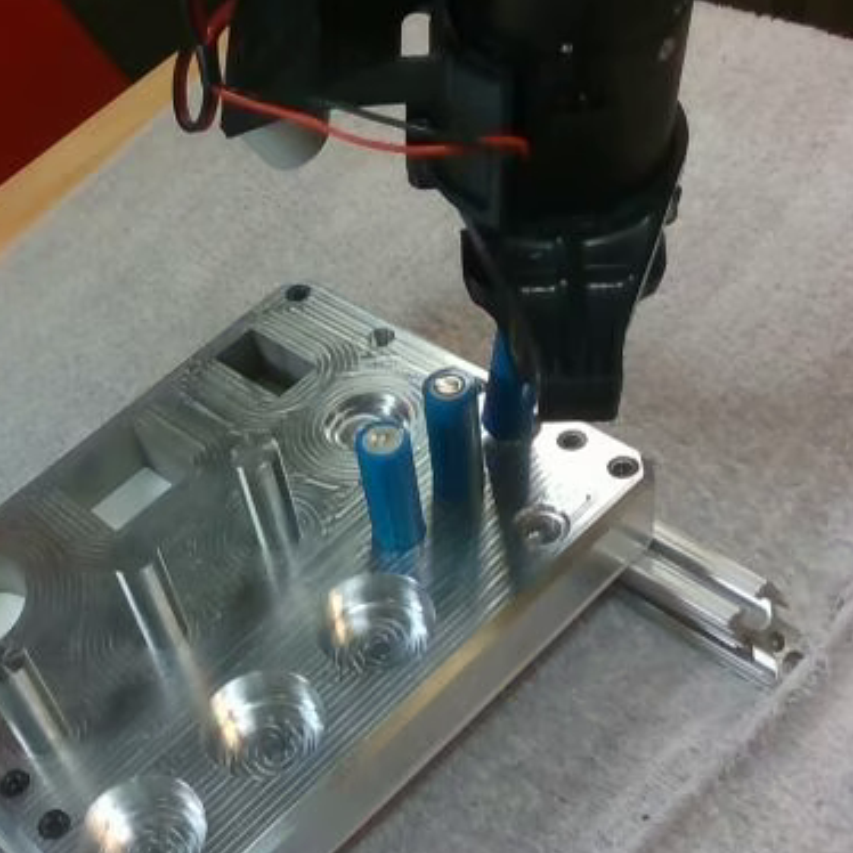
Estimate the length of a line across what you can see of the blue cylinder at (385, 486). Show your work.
True size ≈ 1.7 cm
Opposite edges: (363, 491), (416, 481)
Size in pixels = √((416 - 363)² + (491 - 481)²) = 54 px
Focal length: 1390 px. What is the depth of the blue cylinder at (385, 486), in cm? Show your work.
Depth = focal length × true size / size in pixels = 1390 × 1.7 / 54 = 43.8 cm
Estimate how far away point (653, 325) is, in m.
0.581
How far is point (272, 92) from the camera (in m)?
0.343
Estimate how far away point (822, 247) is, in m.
0.589
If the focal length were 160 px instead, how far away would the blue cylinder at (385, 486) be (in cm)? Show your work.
Depth = focal length × true size / size in pixels = 160 × 1.7 / 54 = 5.0 cm
